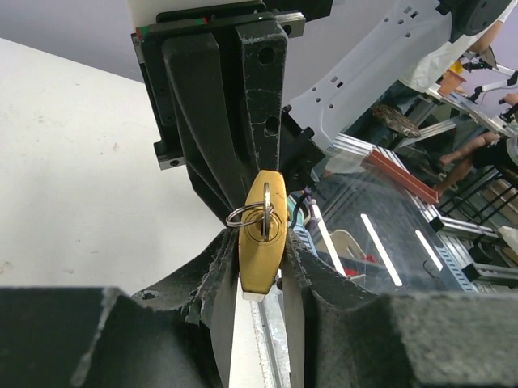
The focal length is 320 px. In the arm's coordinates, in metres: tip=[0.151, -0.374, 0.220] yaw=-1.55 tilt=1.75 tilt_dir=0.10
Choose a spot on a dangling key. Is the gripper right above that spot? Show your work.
Dangling key: at (263, 238)
Where the gripper would land: (161, 386)
Error right in the image ≈ -0.007 m (measured parallel to the ground, though from here the point appears right of the landing spot)
Error up in the image ≈ -0.023 m (measured parallel to the ground, though from here the point appears above the landing spot)
Image right, in the arm's axes = (cos(yaw), sin(yaw)) = (cos(-1.55), sin(-1.55)) = (0.021, -1.000)
Image up, in the arm's axes = (-sin(yaw), cos(yaw)) = (1.000, 0.021)
Move = error right × image right + error up × image up = -0.007 × (0.021, -1.000) + (-0.023) × (1.000, 0.021) = (-0.023, 0.007) m
New position = tip + move = (0.151, -0.374) + (-0.023, 0.007) = (0.128, -0.367) m
Distance to move = √((-0.023)² + 0.007²) = 0.024 m
Lined up (within 0.02 m)? 0.024 ≥ 0.02, so no
